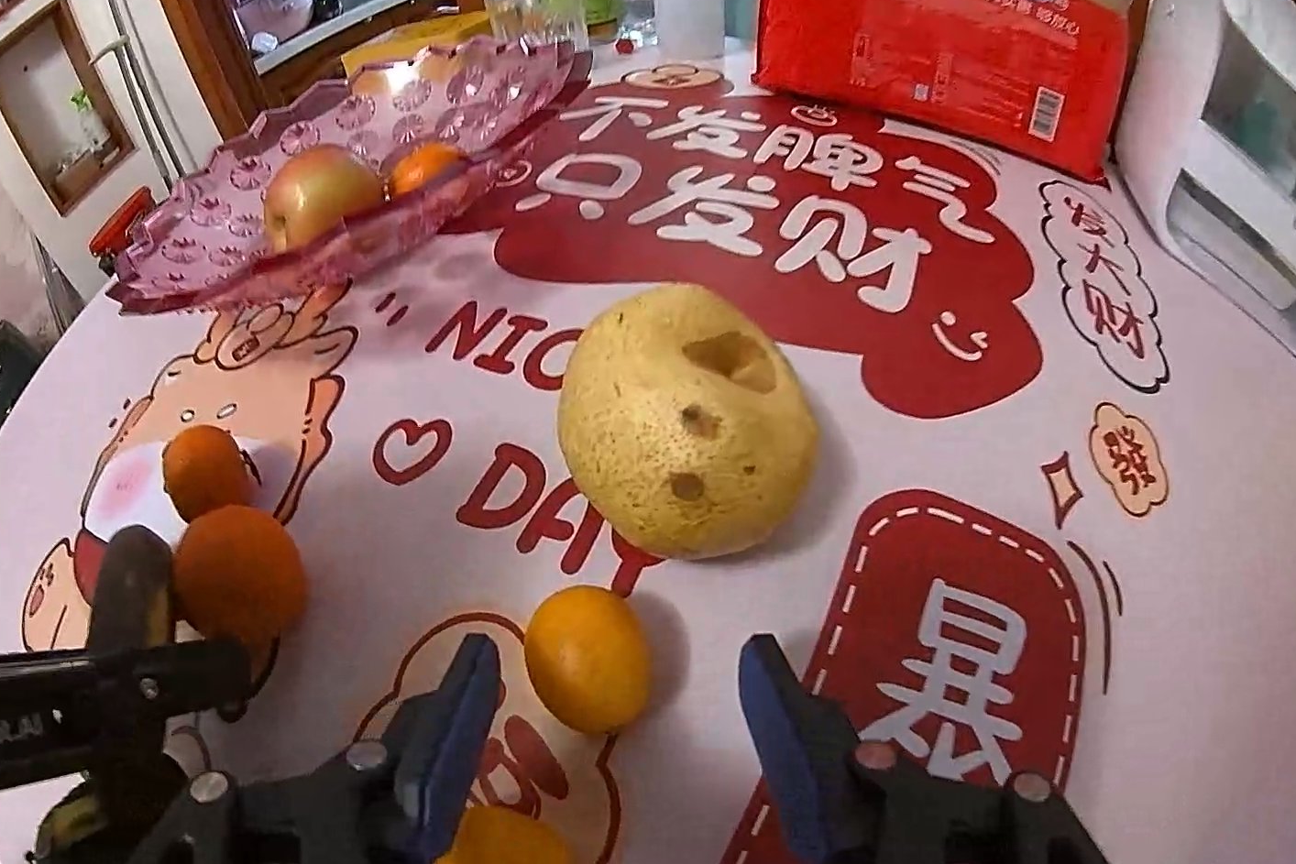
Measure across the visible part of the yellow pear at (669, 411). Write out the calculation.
Actual size ~ 6.7 cm
Edges: (586, 328), (780, 521)
Apparent size = sqrt((780 - 586)**2 + (521 - 328)**2) = 274 px
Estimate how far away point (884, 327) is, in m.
0.200
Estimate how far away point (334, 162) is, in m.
0.203
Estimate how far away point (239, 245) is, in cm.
25.5
